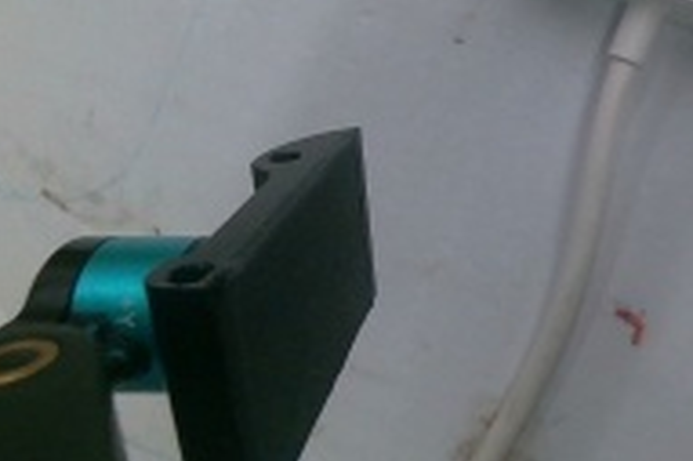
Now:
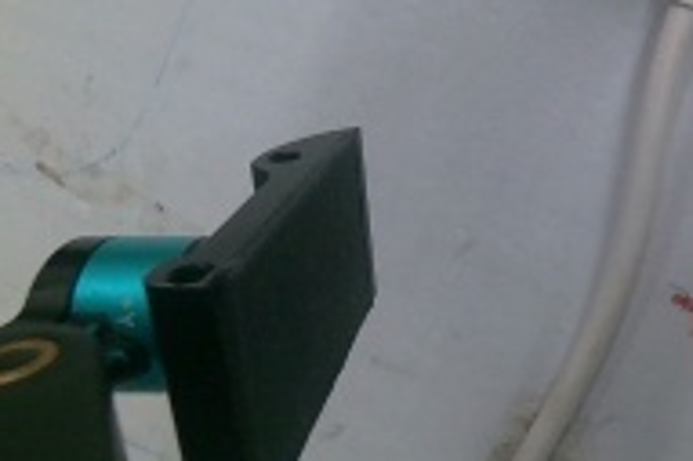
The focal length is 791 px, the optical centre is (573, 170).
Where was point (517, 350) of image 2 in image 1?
[479, 358]
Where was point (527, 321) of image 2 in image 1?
[488, 333]
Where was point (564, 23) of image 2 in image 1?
[521, 70]
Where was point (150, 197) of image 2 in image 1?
[148, 222]
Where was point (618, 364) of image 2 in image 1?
[568, 371]
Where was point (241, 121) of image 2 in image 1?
[231, 154]
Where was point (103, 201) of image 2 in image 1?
[104, 225]
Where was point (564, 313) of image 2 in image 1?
[520, 326]
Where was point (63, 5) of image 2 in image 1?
[66, 46]
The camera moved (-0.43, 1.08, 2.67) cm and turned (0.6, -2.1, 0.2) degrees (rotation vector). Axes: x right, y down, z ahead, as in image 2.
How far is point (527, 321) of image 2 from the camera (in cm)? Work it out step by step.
Match in image 1: (488, 333)
Lens distortion: small
Without the rotation = (488, 333) rotated by (-0.6, 2.1, -0.2) degrees = (518, 341)
Parallax in y = 341 - 321 = 20 px
Pixels from centre = 341 - 170 = 171 px
Depth = (focal length * move down - pixels from centre * move ahead) / parallax = (791 * 1.08 - 171 * 2.67) / 20 = (854.28 - 456.57) / 20 = 397.71 / 20 = 19.9 cm
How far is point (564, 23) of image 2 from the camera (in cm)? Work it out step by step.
Match in image 1: (521, 70)
Lens distortion: small
Without the rotation = (521, 70) rotated by (-0.6, 2.1, -0.2) degrees = (550, 79)
Parallax in y = 79 - 23 = 56 px
Pixels from centre = 79 - 170 = -91 px
Depth = (focal length * move down - pixels from centre * move ahead) / parallax = (791 * 1.08 - (-91) * 2.67) / 56 = (854.28 - (-242.97)) / 56 = 1097.25 / 56 = 19.6 cm
